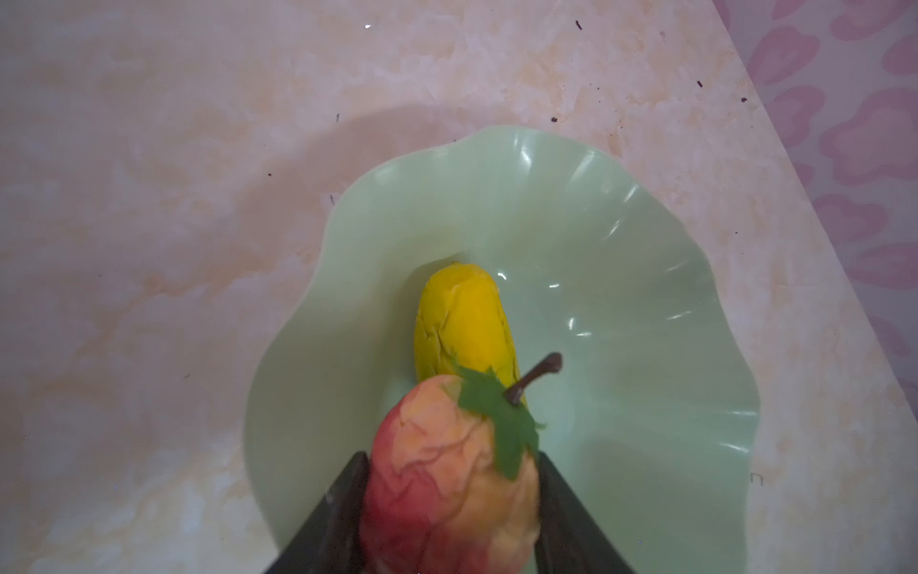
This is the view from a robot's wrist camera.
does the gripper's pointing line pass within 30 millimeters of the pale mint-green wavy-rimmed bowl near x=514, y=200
No.
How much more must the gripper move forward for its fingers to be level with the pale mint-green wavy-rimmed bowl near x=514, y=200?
4.0 inches.
